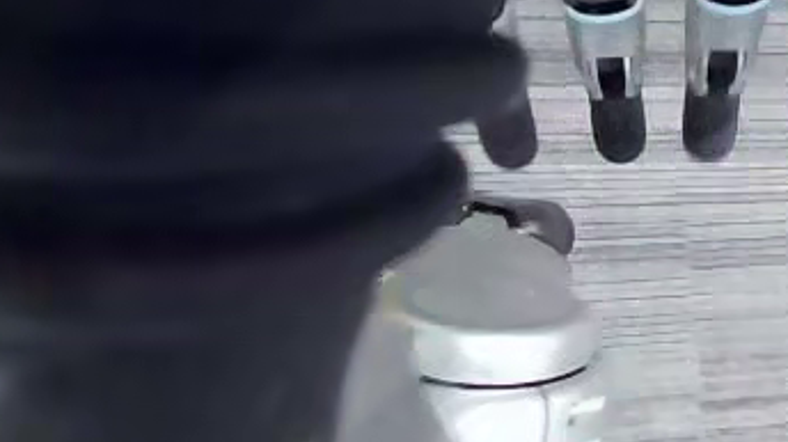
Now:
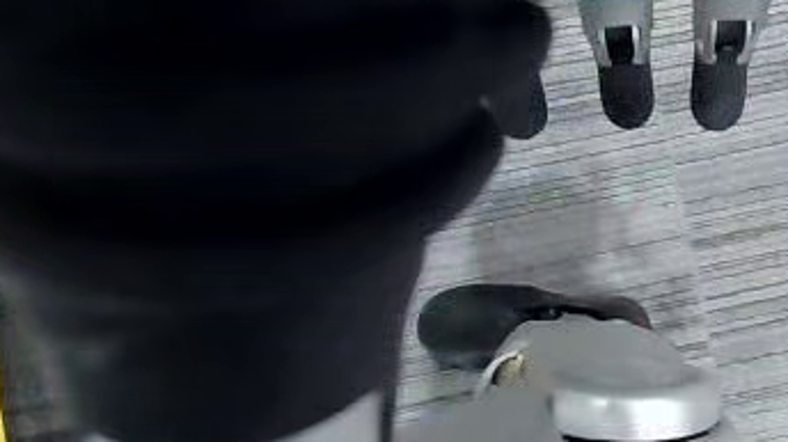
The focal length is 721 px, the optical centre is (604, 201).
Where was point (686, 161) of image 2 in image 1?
[703, 319]
